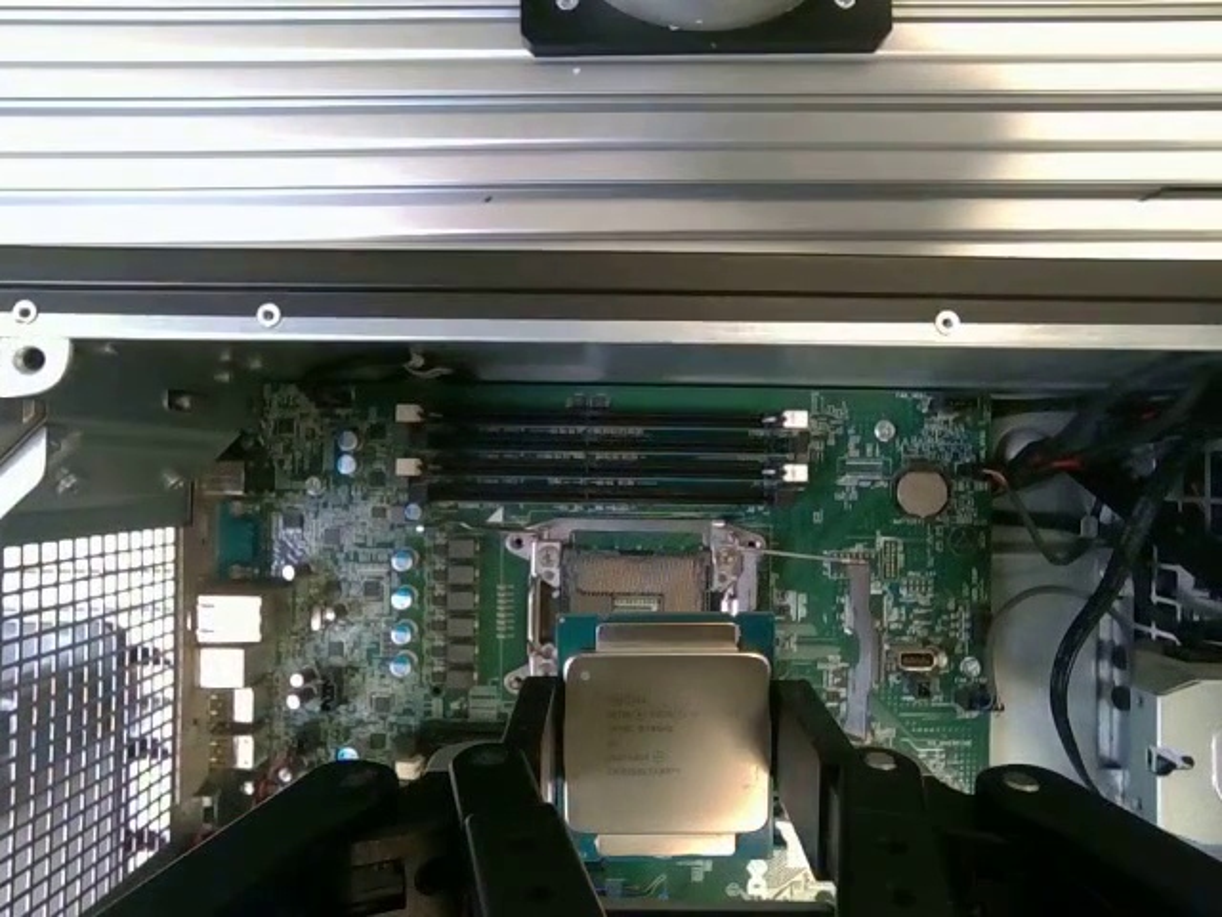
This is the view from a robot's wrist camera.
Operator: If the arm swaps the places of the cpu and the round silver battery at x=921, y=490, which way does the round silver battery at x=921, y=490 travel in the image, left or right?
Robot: left
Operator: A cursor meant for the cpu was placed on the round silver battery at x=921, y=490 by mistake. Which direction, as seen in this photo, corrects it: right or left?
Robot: left
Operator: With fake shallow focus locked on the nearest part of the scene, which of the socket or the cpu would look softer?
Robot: the socket
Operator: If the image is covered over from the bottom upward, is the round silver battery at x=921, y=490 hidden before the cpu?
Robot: no
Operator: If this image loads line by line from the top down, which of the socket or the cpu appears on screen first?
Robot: the socket
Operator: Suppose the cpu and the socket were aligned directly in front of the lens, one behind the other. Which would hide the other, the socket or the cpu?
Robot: the cpu
